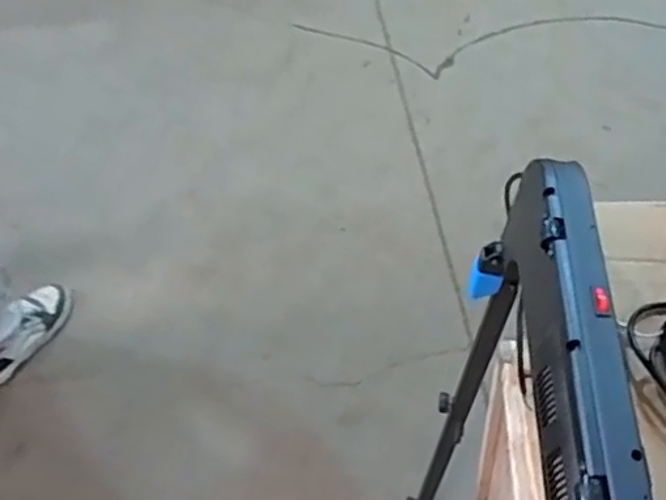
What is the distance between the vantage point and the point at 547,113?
2247 mm

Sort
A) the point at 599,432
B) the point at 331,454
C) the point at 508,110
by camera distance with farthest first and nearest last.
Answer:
the point at 508,110, the point at 331,454, the point at 599,432

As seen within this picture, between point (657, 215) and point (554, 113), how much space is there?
1529 millimetres

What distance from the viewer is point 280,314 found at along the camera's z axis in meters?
1.86

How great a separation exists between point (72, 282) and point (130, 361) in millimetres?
282

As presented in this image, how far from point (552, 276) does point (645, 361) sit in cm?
15.1

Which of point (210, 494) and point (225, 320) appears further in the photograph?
point (225, 320)

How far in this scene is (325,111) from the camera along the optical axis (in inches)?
93.21

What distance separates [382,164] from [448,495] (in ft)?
3.29

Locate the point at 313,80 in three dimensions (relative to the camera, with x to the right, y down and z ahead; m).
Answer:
(-0.044, -0.532, 2.462)

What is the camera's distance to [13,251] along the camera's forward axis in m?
2.06

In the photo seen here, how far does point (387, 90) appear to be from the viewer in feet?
7.80

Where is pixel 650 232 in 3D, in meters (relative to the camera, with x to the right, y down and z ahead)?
(0.357, -0.021, 0.800)

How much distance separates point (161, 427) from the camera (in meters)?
1.76

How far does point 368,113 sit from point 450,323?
2.798 feet

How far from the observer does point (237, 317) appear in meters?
1.89

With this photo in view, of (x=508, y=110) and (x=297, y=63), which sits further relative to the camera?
(x=297, y=63)

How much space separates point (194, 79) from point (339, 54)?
454mm

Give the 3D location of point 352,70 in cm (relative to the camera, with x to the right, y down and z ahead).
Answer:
(7.8, -57.0, 245.7)

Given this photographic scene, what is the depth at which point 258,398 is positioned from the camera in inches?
68.45

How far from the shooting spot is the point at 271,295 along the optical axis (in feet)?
6.23

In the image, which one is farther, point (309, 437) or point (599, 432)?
point (309, 437)

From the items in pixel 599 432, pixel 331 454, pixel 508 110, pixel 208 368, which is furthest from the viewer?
pixel 508 110
